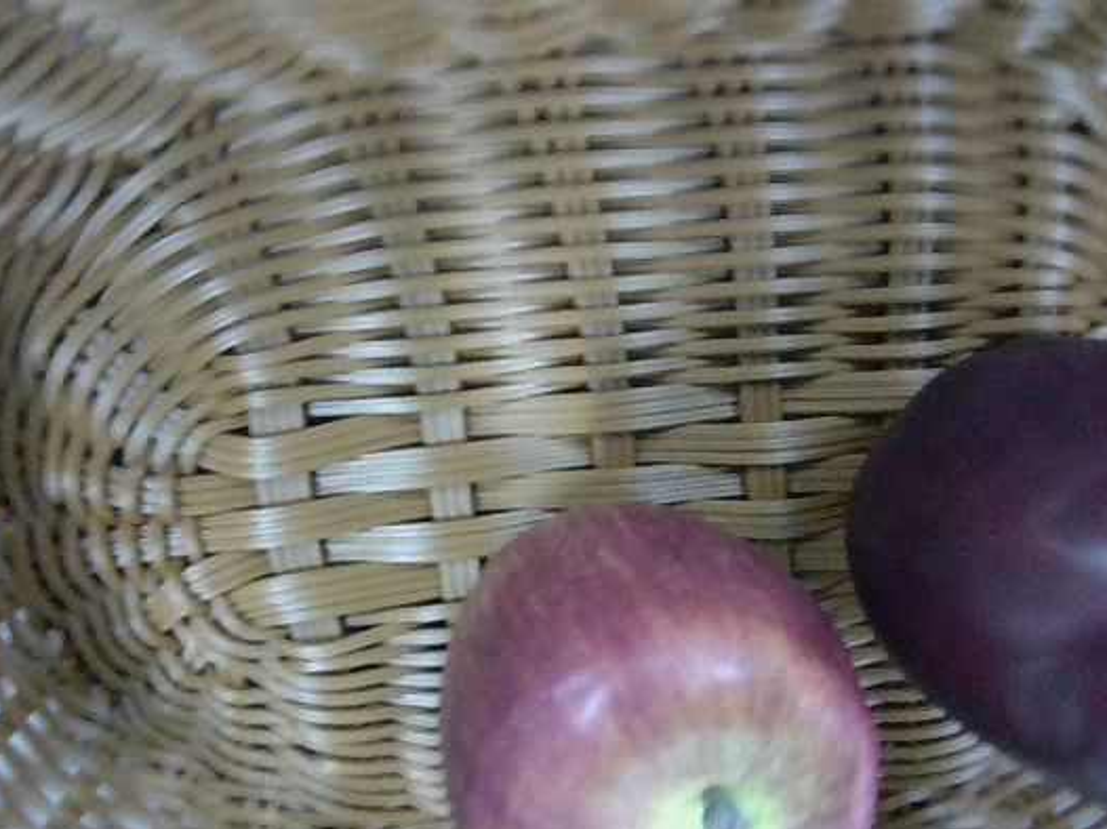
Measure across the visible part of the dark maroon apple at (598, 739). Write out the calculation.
Actual size ≈ 7.2 cm
Endpoints: (443, 739), (876, 739)
Size in pixels = 876 - 443 = 433 px
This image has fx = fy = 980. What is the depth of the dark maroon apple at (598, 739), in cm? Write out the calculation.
Depth = focal length * actual size / size in pixels = 980 * 7.2 / 433 = 16.3 cm
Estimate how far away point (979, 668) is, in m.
0.149
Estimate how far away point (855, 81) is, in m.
0.187
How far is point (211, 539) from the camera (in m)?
0.203
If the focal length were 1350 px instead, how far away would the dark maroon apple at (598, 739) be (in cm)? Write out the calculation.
Depth = focal length * actual size / size in pixels = 1350 * 7.2 / 433 = 22.4 cm
